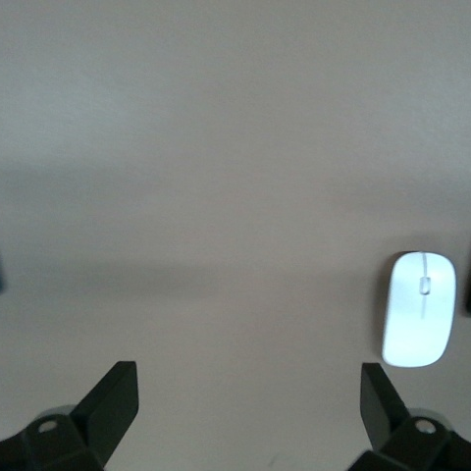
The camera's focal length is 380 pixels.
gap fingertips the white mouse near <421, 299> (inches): 8.6
